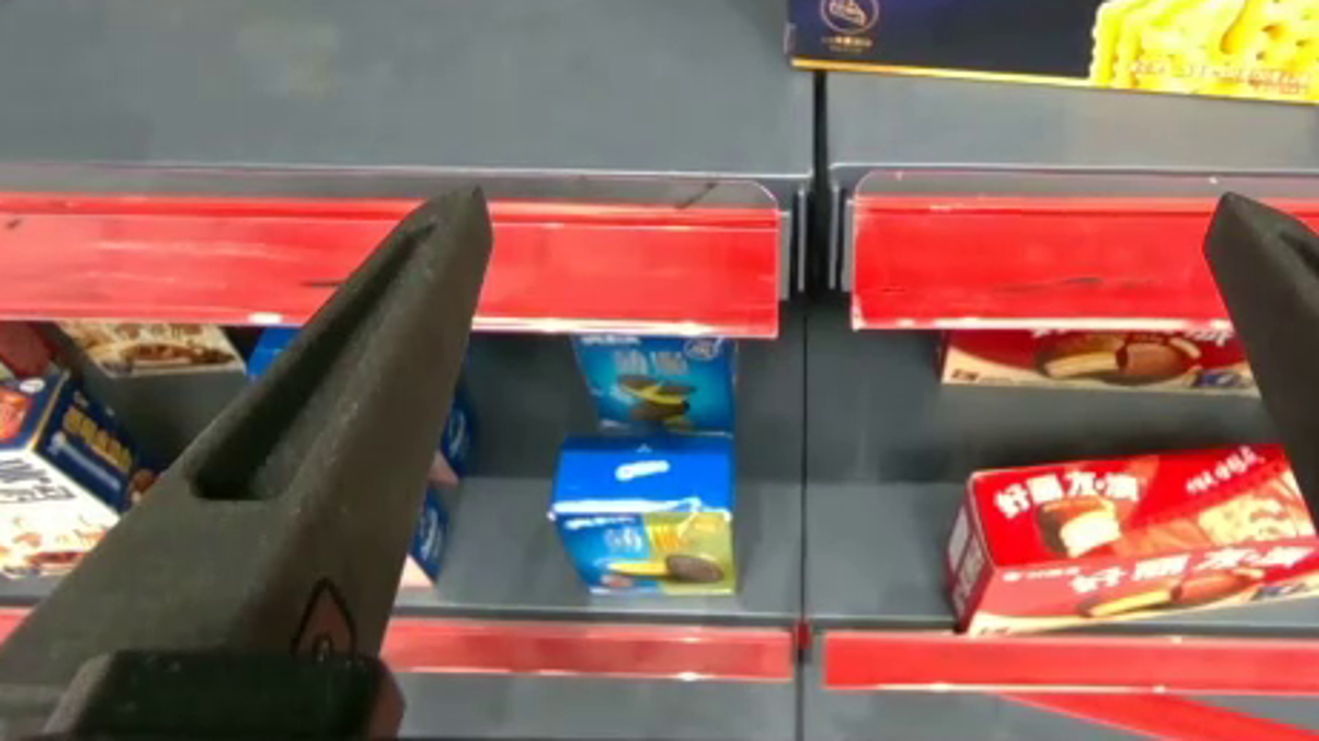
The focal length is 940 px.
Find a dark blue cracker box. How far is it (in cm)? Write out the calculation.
Location: (662, 379)
Opposite edges: (587, 384), (733, 384)
Size in the image = 733 - 587 = 146 px
True size ~ 9.8 cm
Depth = focal length * true size / size in the image = 940 * 9.8 / 146 = 63.1 cm
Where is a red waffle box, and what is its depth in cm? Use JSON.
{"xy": [1140, 536], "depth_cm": 50.3}
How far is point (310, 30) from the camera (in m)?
0.306
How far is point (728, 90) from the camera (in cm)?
28.3
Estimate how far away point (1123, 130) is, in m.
0.268
